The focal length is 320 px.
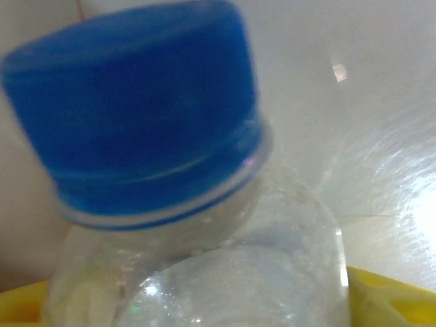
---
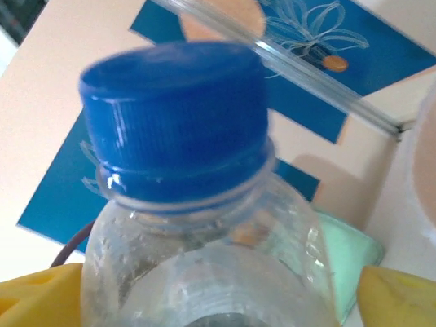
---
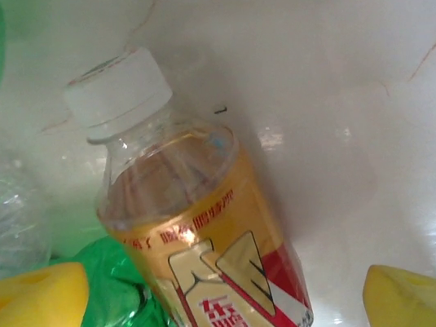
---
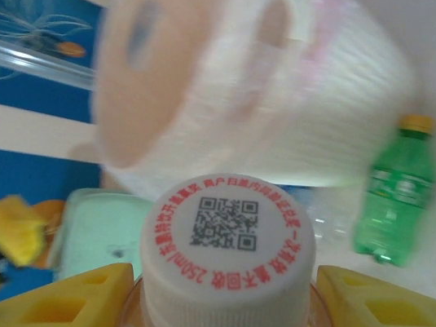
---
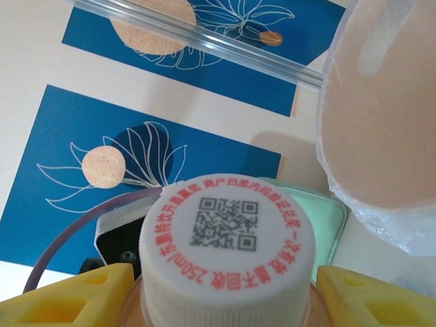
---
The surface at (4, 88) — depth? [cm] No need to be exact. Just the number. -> 74
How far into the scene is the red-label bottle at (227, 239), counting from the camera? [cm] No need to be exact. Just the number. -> 7
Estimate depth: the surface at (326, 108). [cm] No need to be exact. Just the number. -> 34
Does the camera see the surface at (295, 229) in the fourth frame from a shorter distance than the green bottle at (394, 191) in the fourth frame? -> yes
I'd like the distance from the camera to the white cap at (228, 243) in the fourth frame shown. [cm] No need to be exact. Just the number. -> 7
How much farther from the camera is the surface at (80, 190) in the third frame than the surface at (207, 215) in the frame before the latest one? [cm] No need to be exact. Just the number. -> 8
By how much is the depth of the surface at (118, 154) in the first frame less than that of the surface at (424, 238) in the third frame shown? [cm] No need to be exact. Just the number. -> 10
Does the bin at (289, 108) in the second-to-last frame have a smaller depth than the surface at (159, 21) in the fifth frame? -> yes
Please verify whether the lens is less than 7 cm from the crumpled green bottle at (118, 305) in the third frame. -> no
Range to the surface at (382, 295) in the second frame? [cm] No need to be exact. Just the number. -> 8
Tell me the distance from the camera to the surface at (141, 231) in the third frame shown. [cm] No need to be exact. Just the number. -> 10
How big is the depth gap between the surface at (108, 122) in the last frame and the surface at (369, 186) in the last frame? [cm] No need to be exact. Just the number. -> 50
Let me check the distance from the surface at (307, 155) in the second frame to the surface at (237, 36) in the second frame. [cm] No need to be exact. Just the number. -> 36
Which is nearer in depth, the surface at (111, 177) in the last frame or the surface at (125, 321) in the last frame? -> surface at (125, 321) in the last frame
